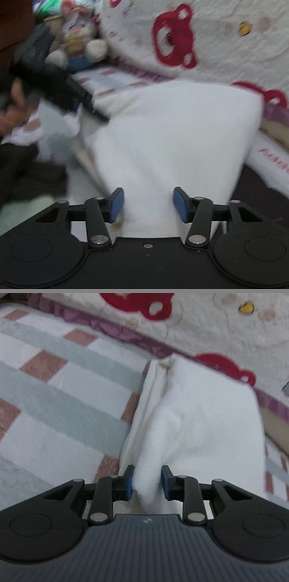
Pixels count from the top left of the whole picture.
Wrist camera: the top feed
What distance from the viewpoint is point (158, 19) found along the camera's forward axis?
509 millimetres

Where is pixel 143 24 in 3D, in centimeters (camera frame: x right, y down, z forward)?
(-0.7, -50.9, 57.3)

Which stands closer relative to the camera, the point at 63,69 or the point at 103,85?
the point at 63,69

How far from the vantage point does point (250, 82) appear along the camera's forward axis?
1.209ft

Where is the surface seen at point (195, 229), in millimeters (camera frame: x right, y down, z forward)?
(22, 36, 63)

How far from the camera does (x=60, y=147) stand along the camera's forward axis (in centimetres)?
31.9

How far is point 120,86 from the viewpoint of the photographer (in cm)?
57.9

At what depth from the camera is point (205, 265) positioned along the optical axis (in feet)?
0.140

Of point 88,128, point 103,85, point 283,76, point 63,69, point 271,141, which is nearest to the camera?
point 63,69

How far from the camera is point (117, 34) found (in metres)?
0.691

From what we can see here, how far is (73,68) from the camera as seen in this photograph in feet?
2.541

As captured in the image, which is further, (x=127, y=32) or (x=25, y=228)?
(x=127, y=32)

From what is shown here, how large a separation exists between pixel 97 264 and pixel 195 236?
40 millimetres

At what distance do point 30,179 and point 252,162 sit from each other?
0.414 metres

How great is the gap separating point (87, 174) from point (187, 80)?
1.491 feet

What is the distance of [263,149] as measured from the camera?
12.78 inches

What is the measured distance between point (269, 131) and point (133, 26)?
0.691 meters
